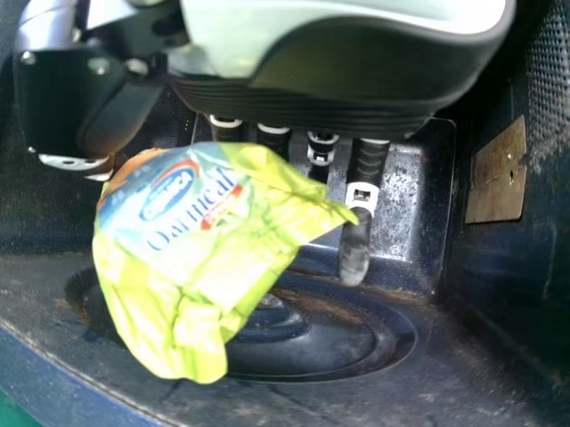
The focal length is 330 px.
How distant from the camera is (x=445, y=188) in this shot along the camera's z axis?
36.5cm

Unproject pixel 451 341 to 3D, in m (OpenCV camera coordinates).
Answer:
(0.097, 0.093, 0.177)

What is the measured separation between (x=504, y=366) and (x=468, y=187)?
0.192 meters

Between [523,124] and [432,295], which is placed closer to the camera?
[523,124]

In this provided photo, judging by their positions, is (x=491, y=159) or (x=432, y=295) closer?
(x=491, y=159)

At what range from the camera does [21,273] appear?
0.498ft

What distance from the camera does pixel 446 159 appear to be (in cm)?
36.9

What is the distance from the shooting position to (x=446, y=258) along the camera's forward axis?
13.20 inches

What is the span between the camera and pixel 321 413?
3.58 inches

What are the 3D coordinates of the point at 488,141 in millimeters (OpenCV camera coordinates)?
(150, -40, 227)

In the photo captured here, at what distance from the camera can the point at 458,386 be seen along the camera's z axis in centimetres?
11.3

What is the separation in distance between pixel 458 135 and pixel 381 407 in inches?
12.93

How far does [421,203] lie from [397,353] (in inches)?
10.58

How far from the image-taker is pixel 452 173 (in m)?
0.358

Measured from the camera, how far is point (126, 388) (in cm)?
8.2

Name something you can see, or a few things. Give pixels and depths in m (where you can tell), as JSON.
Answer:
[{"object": "metal plate", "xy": [498, 173], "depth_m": 0.198}, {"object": "biscuit packet", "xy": [206, 268]}]

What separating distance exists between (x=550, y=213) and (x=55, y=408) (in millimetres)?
210

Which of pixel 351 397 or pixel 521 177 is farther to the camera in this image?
pixel 521 177
